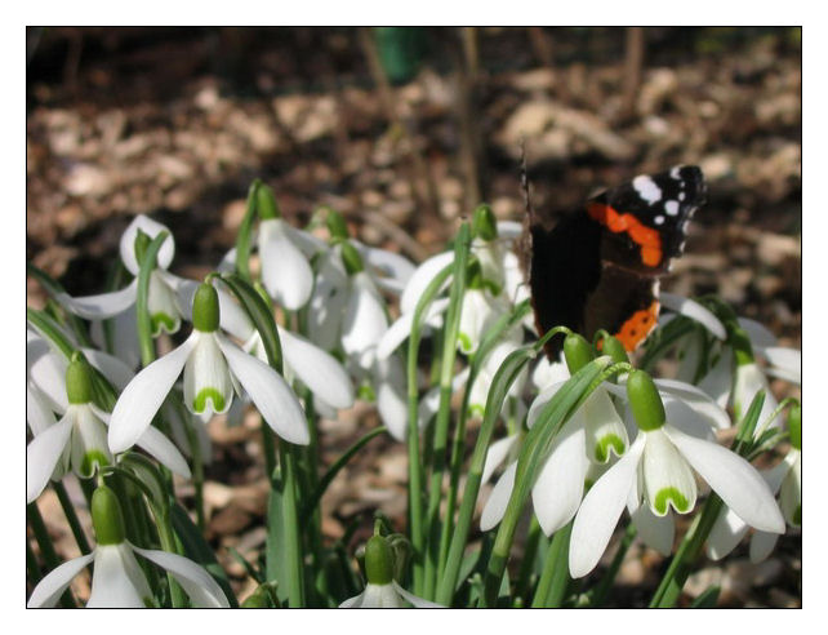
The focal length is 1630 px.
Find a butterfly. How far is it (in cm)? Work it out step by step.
Location: (609, 256)
Edges: (537, 325), (699, 171)
Size in the image = sqrt((699 - 537)^2 + (325 - 171)^2) = 224 px
Actual size ≈ 3.8 cm
Distance = focal length * actual size / size in the image = 1630 * 3.8 / 224 = 27.7 cm
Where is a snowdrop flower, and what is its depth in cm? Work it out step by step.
Location: (664, 479)
Edges: (582, 502), (744, 461)
Size in the image = sqrt((744 - 582)^2 + (502 - 461)^2) = 167 px
Actual size ≈ 2.3 cm
Distance = focal length * actual size / size in the image = 1630 * 2.3 / 167 = 22.4 cm
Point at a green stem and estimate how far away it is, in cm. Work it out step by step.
Location: (414, 433)
Edges: (414, 590), (448, 265)
Size in the image = sqrt((448 - 414)^2 + (590 - 265)^2) = 327 px
Actual size ≈ 5.3 cm
Distance = focal length * actual size / size in the image = 1630 * 5.3 / 327 = 26.4 cm
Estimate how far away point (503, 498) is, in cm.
23.0
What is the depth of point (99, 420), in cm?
23.6
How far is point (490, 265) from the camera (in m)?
0.27
